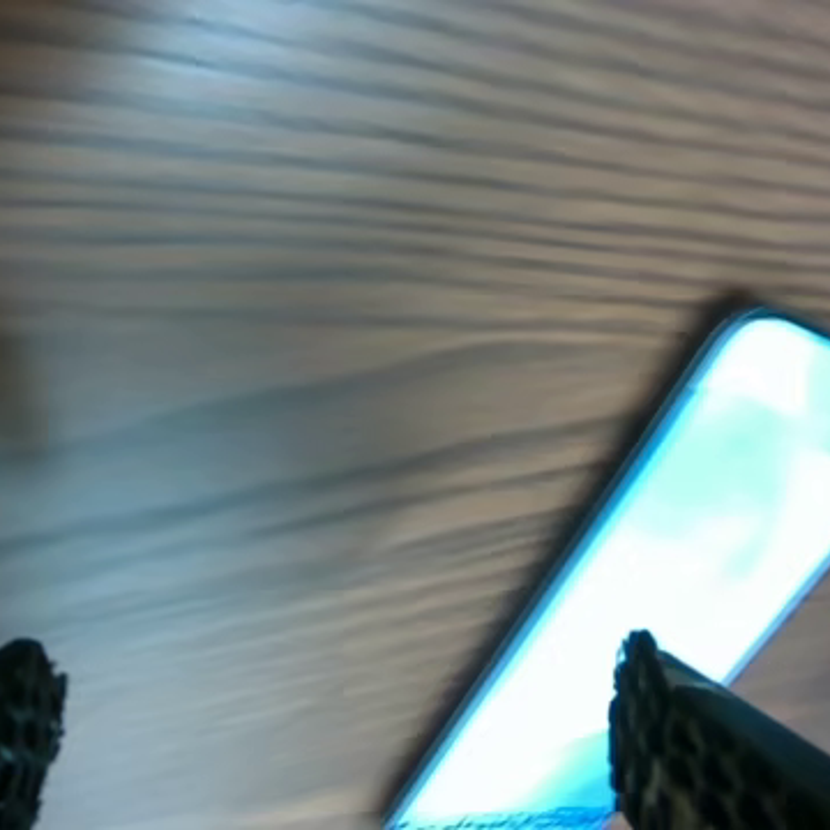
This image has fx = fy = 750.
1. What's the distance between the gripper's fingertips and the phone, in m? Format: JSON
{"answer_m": 0.108}
